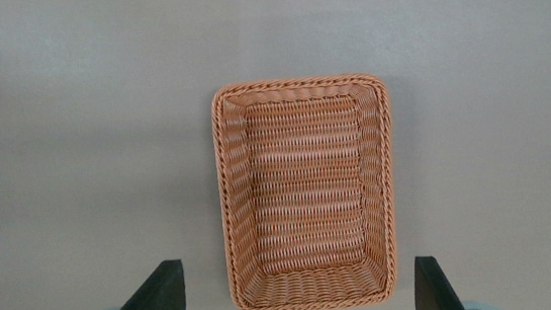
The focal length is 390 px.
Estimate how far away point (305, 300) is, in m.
0.59
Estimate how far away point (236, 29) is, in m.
0.58
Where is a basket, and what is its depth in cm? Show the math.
Position in the image: (302, 191)
Endpoints: (298, 80), (315, 309)
Apparent span = √((315 - 298)² + (309 - 80)²) = 230 px
Physical span ≈ 33.7 cm
Distance = focal length · physical span / apparent span = 390 · 33.7 / 230 = 57.1 cm
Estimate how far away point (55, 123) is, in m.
0.59
